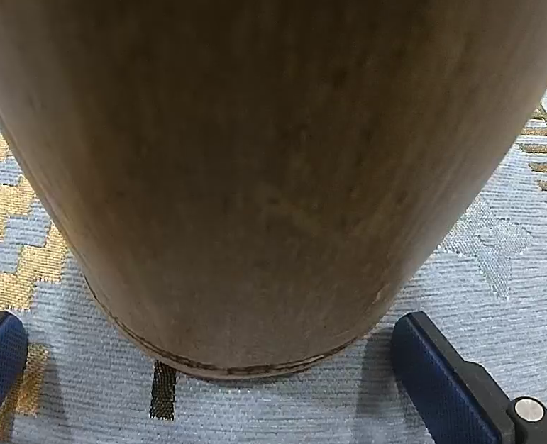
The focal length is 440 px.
Between the spot at <212, 348> and the spot at <520, 171>, which is at greater depth?
the spot at <520, 171>
Let me know the depth of the spot at <422, 425>.
Its depth is about 105 mm.
Quick one: depth of the spot at <116, 430>?
Roughly 95 mm.
From the camera, how far is the spot at <538, 216>?
I'd say 149 mm.
